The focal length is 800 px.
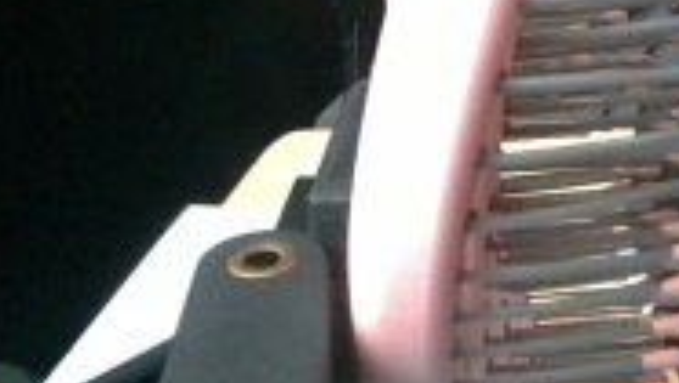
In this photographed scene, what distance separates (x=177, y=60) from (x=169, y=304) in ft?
2.759

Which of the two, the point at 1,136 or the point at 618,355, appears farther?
the point at 1,136

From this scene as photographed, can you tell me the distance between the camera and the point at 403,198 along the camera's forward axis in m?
0.067

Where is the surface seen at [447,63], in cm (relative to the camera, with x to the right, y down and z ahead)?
(0.9, -1.0, 6.3)

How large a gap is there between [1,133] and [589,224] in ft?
3.889

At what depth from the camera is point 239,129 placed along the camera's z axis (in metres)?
1.394

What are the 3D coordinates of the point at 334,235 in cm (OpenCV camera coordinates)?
(0.0, 0.4, 8.2)

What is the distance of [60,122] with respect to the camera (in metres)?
1.202

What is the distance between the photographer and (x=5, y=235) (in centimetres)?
117.8

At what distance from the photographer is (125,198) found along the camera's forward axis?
1280 millimetres

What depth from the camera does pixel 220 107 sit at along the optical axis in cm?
136.9

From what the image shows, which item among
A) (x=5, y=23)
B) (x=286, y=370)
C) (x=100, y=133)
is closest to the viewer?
(x=286, y=370)

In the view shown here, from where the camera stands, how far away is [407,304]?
0.070 metres

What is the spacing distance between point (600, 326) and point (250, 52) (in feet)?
4.424

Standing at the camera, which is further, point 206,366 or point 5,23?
point 5,23

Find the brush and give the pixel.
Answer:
(483, 111)

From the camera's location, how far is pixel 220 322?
6.9 cm

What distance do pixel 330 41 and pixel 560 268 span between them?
145.4cm
